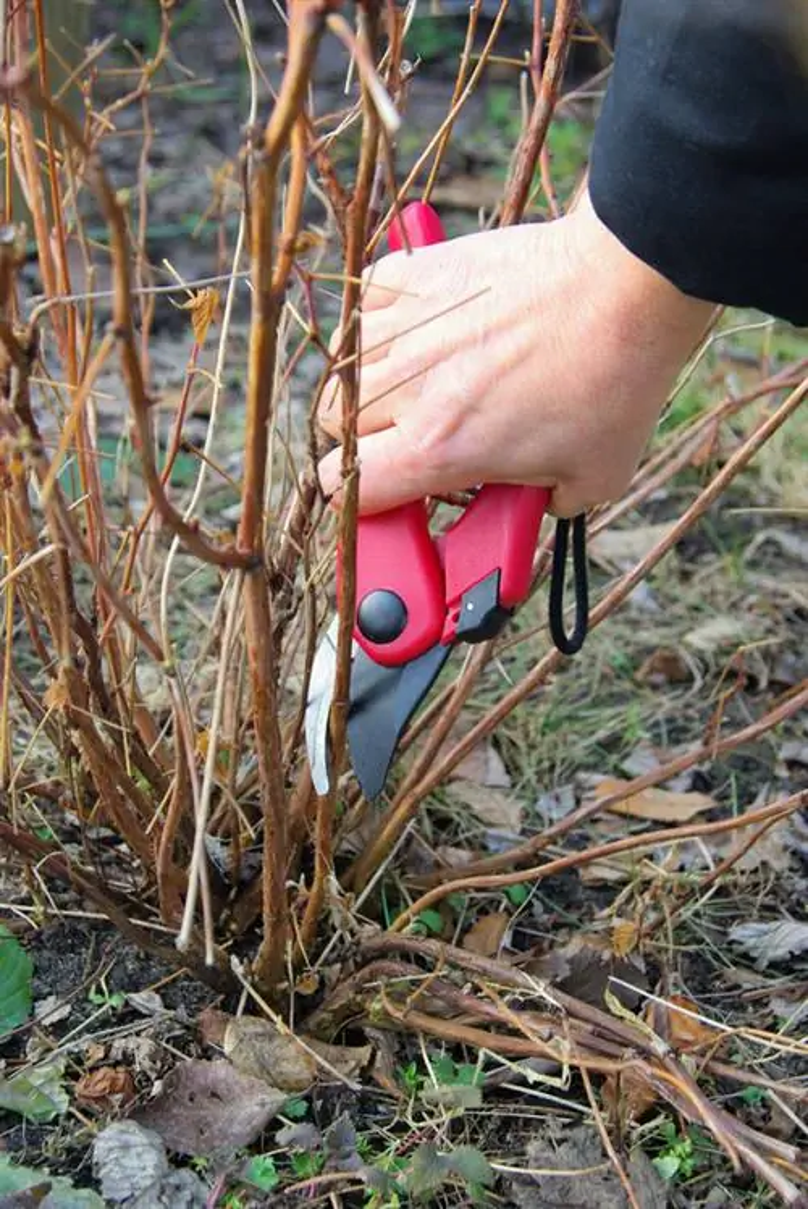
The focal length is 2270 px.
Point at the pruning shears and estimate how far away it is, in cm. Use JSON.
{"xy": [432, 595], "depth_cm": 72.5}
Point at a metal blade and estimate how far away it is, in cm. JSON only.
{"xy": [320, 708], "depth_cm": 73.7}
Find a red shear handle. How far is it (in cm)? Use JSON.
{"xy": [399, 539], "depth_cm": 72.5}
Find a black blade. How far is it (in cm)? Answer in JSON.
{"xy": [385, 710], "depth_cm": 73.2}
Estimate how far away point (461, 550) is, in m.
0.725
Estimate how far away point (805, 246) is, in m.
0.641
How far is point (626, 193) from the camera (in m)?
0.641
